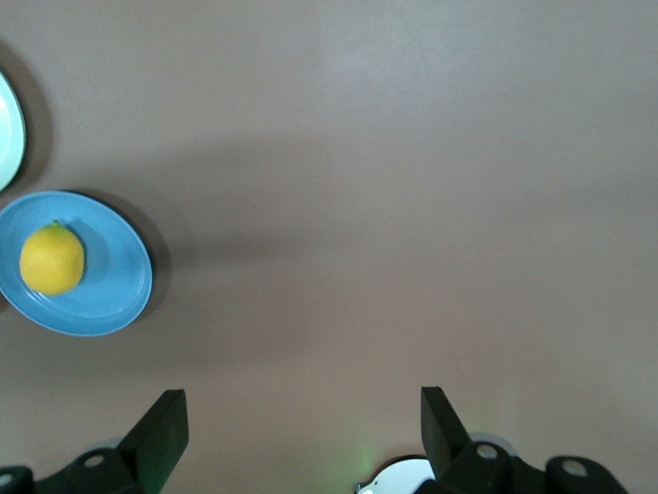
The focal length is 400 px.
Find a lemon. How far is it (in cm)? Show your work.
Pixel: (53, 252)
Opposite edges: (36, 230), (66, 290)
Size in the image = √((66 - 36)² + (290 - 230)²) = 67 px
Real size ≈ 7.7 cm
Depth = focal length × real size / size in the image = 400 × 7.7 / 67 = 46.0 cm
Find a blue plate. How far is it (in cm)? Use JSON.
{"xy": [113, 292], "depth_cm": 52.8}
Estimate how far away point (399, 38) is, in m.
0.439
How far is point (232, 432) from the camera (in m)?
0.630
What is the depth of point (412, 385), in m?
0.606
